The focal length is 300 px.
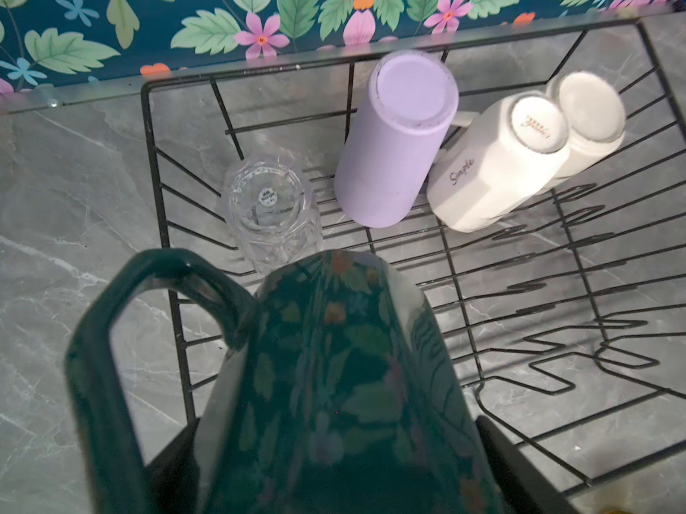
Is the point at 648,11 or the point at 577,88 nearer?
the point at 577,88

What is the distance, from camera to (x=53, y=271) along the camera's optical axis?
0.960 feet

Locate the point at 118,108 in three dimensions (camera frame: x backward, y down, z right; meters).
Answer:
(-0.335, -0.154, -0.246)

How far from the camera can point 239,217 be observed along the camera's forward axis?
0.214 metres

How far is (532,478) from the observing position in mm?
71

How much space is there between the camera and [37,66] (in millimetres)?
313

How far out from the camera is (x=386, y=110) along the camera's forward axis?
18.8cm

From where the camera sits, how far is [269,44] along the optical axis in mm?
363

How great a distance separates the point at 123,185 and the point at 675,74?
2.474ft

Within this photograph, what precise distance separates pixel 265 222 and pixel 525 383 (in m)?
0.312

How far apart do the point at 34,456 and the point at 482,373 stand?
423 millimetres

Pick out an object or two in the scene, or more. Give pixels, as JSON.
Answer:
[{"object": "dark green mug", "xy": [340, 372]}, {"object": "clear glass", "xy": [272, 211]}]

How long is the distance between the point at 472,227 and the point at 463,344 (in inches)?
4.55

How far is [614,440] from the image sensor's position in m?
0.322

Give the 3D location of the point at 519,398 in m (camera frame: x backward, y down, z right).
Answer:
(-0.316, 0.142, 0.189)

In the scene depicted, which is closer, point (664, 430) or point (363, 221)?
point (363, 221)

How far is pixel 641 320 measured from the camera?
1.143ft

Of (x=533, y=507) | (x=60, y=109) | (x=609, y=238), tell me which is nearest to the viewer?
(x=533, y=507)
